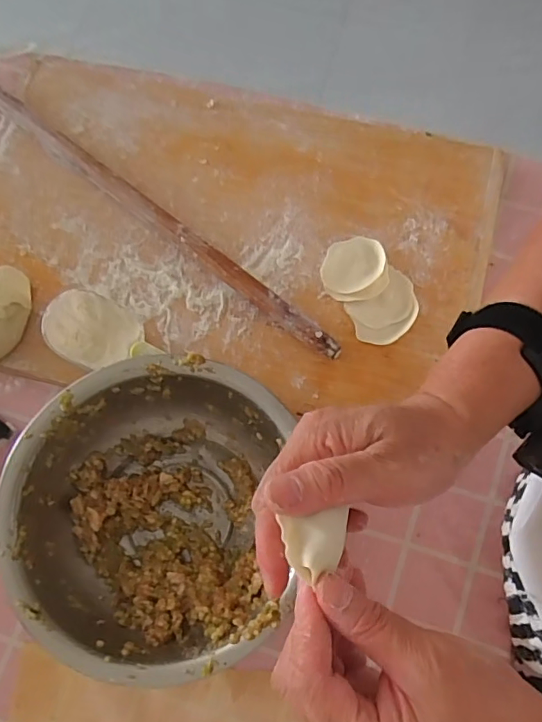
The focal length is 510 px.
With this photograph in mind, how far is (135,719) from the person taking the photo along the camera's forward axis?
437mm

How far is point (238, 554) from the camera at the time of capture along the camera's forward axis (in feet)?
1.598

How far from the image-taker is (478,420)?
26.4 centimetres

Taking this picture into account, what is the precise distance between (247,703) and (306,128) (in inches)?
25.03

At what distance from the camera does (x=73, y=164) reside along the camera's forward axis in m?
0.655

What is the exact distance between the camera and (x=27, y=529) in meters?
0.452

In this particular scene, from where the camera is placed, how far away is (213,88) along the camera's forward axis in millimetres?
702

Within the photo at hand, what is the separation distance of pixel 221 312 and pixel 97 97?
0.325 m

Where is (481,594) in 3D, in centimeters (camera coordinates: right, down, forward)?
(21.4, 23.6, 47.9)

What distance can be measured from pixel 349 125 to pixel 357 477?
1.805 feet

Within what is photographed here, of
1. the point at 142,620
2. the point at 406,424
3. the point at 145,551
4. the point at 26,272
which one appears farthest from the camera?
the point at 26,272

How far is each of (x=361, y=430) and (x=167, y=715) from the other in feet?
1.242

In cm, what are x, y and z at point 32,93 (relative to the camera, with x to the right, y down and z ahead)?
(-28.2, -30.9, 69.1)

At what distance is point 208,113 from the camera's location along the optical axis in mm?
684

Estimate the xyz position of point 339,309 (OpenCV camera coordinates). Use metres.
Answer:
(0.075, -0.052, 0.568)

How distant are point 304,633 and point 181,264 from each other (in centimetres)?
46.7

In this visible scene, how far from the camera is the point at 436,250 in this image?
59.4cm

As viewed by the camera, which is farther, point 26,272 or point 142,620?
point 26,272

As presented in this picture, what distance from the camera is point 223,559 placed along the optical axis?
48.8 cm

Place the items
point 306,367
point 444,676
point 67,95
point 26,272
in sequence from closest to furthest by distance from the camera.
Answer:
1. point 444,676
2. point 306,367
3. point 26,272
4. point 67,95

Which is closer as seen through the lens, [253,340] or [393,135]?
[253,340]

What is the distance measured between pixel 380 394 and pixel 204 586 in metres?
0.264

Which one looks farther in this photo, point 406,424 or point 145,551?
point 145,551
